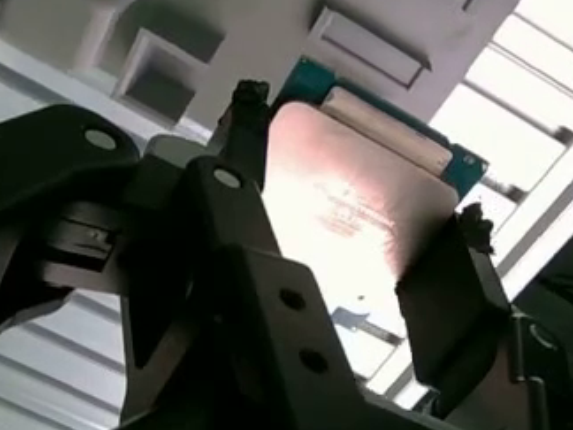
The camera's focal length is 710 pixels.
distance from camera to the cpu at (358, 213) (centimetres): 14.6
more remote of the spot at (453, 200) and the spot at (190, 296): spot at (453, 200)
spatial distance the spot at (453, 200) to the spot at (340, 161) (centimetres): 2.5
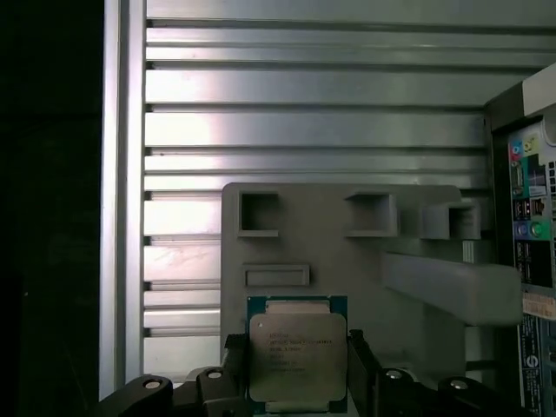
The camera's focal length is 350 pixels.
distance from camera to the grey tray at (347, 252) (centimetres): 30.6
more remote of the tabletop at (305, 86) and the cpu at (298, 352): tabletop
spatial distance the tabletop at (305, 86) to the cpu at (298, 352) (centimetres): 24.7
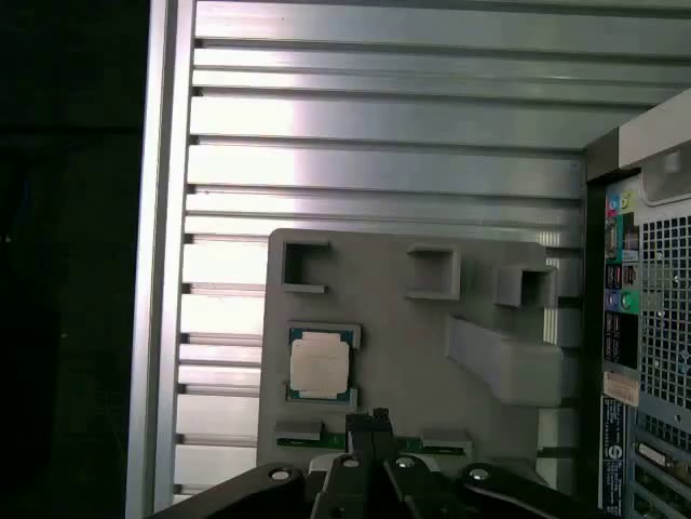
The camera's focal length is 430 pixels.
distance from camera to the cpu at (321, 364) (centimetres): 31.8
more remote of the spot at (483, 68) and the spot at (644, 399): spot at (483, 68)
spatial distance the spot at (644, 399) to the cpu at (321, 364) (centimetres): 21.8
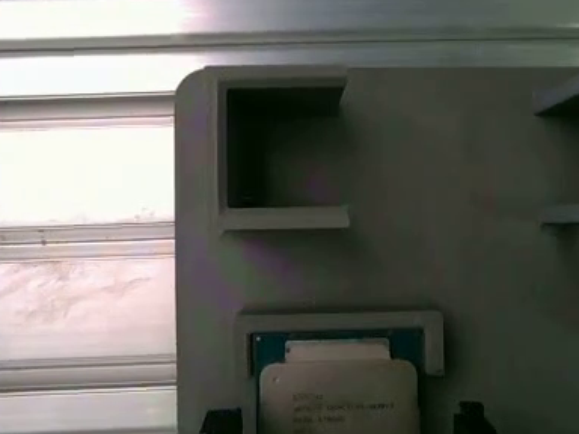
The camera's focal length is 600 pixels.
distance from camera to the cpu at (338, 433) (centimetres): 16.2
spatial distance the spot at (32, 342) to the cpu at (338, 433) (centimetres): 9.6
